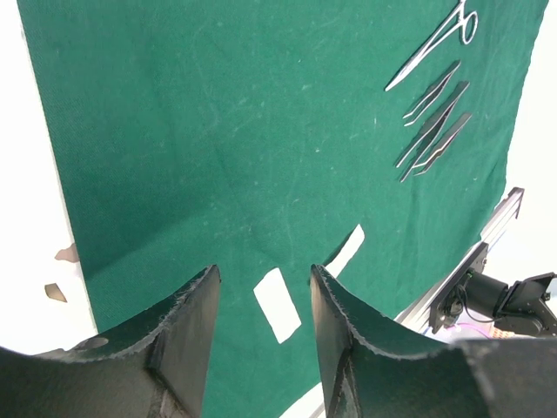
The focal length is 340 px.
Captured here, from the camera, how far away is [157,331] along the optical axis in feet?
0.258

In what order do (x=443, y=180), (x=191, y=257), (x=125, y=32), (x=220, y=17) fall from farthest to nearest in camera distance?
(x=443, y=180) > (x=191, y=257) > (x=220, y=17) > (x=125, y=32)

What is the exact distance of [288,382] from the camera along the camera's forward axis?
0.295 meters

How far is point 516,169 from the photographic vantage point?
0.641 metres

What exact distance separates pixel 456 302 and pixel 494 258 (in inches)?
11.56

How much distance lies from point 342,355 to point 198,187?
12.4cm

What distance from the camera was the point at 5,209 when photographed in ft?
0.410

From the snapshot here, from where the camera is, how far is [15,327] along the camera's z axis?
0.139 metres

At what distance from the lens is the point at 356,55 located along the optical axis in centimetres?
23.0

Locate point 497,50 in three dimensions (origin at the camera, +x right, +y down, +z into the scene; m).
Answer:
(0.252, -0.190, 0.396)

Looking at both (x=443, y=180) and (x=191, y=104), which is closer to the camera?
(x=191, y=104)

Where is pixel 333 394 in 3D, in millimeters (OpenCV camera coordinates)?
(13, 48, 88)

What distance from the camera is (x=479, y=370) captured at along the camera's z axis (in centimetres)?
3.2

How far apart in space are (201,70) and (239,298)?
5.44 inches

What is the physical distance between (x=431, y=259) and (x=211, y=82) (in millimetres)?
386

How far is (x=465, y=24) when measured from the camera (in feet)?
1.046

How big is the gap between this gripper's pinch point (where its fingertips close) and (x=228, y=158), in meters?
0.068

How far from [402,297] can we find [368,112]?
0.833ft

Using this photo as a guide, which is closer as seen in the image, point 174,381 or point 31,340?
point 174,381

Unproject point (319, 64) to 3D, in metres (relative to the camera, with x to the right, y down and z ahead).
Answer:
(0.022, -0.091, 0.209)

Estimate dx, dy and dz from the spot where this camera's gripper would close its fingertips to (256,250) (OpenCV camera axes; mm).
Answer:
(-10, 0, 71)

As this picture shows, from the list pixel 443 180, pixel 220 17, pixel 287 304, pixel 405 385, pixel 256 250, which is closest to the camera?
pixel 405 385

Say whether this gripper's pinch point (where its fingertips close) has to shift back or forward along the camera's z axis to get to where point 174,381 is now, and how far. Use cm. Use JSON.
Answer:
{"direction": "back", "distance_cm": 6.7}

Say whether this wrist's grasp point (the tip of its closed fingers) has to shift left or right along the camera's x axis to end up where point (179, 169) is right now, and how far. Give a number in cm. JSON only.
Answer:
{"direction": "left", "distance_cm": 4.3}

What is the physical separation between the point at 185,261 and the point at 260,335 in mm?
97

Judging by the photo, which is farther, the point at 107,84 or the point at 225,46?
the point at 225,46

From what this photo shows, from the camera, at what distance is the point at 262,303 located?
0.783ft
